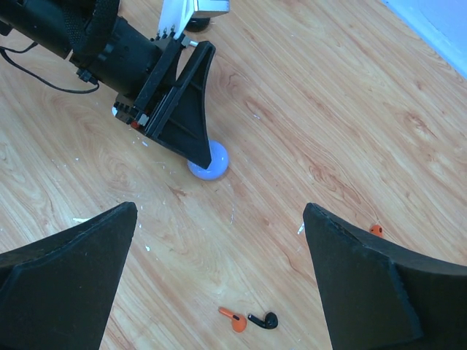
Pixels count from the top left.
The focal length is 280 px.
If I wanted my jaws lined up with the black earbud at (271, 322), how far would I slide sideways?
Roughly 0.050 meters right.
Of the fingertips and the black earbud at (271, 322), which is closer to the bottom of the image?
The black earbud at (271, 322) is nearer the bottom of the image than the fingertips.
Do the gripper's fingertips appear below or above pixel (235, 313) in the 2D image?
The gripper's fingertips appear above pixel (235, 313) in the 2D image.
